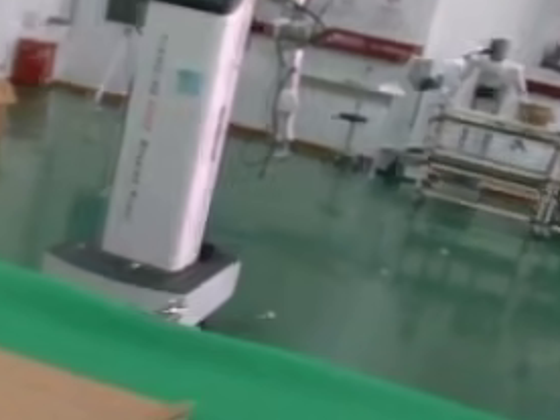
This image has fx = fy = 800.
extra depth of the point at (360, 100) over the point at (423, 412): 18.2 feet
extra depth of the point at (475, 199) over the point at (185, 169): 11.3 feet
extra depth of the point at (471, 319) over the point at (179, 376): 9.9 feet
